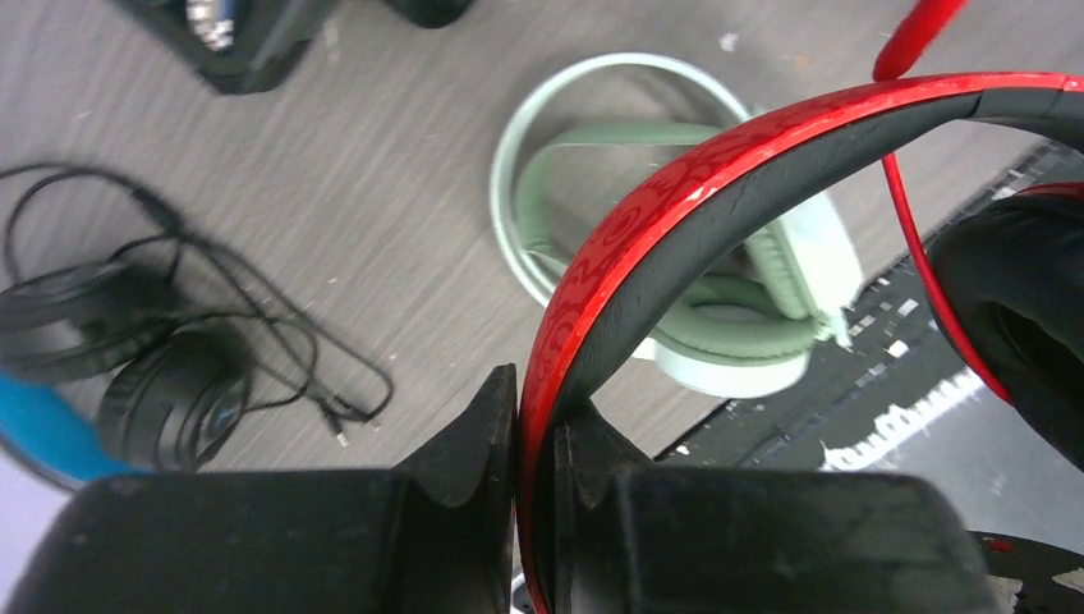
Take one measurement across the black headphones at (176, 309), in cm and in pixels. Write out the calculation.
Actual span ≈ 13.3 cm
Edge pixels: (97, 410), (226, 246)
Apparent span = √((226 − 97)² + (410 − 246)²) = 209 px
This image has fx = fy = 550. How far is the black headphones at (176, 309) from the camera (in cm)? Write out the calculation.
Distance from the camera = focal length × actual span ÷ apparent span = 550 × 13.3 ÷ 209 = 35.0 cm
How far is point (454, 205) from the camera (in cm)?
37.9
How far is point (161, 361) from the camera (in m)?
0.35
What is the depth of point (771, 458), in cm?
45.3
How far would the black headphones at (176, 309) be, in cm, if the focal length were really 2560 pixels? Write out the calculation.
Distance from the camera = focal length × actual span ÷ apparent span = 2560 × 13.3 ÷ 209 = 162.9 cm
